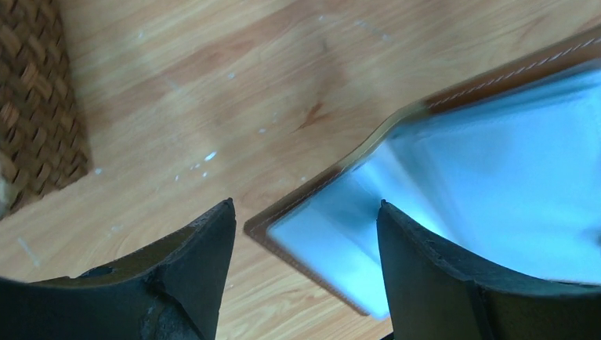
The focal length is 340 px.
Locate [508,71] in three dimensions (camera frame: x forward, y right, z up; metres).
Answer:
(0.102, 0.064, 0.030)

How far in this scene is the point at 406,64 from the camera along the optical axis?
236 mm

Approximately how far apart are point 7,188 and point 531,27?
0.332m

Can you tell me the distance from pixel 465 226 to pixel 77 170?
0.211 metres

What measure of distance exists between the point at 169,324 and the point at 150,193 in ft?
0.545

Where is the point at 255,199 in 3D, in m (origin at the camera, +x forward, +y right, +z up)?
(0.242, -0.032, -0.021)

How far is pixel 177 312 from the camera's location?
8.3 cm

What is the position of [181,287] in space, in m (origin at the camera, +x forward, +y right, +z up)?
(0.085, -0.030, -0.029)

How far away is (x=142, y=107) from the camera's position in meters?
0.213

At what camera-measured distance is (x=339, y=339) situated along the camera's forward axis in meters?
0.287

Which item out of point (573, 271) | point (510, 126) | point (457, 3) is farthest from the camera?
point (457, 3)

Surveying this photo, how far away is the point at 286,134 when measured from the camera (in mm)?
234

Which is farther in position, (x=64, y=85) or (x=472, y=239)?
(x=64, y=85)

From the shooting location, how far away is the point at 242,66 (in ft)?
0.715

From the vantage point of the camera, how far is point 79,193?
0.719ft

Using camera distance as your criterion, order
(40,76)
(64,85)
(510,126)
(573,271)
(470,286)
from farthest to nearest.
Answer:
(64,85)
(40,76)
(573,271)
(510,126)
(470,286)

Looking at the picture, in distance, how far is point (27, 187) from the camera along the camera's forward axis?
15.3cm

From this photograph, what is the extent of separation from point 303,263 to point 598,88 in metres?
0.111

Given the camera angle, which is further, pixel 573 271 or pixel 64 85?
pixel 64 85

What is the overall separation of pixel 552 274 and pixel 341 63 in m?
0.167

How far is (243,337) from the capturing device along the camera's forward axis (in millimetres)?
269

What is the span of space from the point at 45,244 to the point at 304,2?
0.756ft

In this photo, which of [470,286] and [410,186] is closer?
[470,286]
